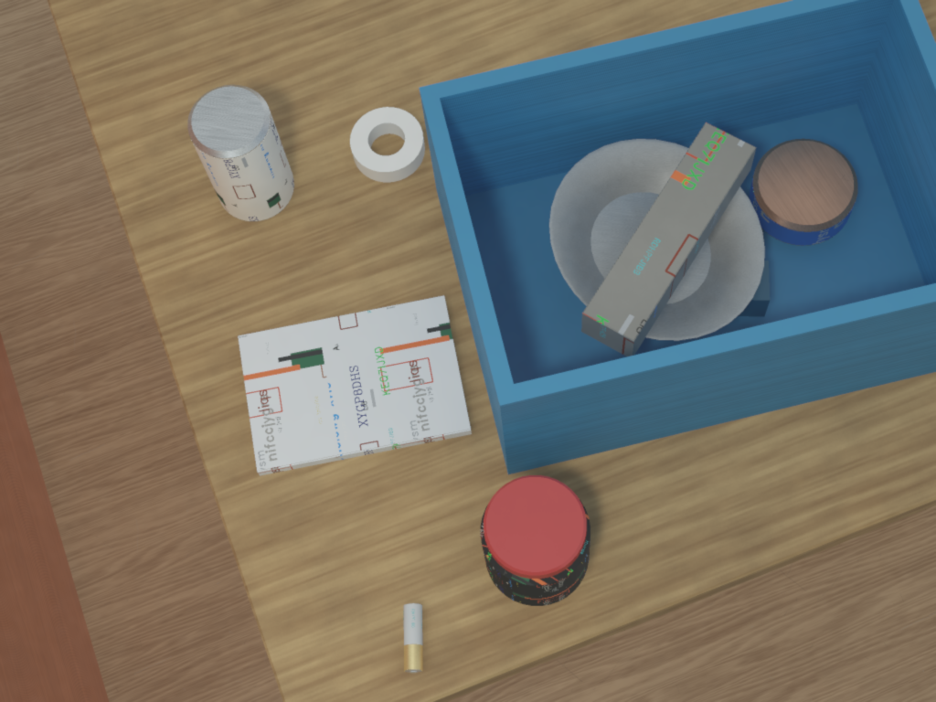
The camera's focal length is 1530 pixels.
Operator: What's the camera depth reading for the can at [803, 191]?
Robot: It's 1.24 m away.
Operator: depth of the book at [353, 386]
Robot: 1.23 m, roughly.
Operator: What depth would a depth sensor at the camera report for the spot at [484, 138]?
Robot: Roughly 1.21 m.
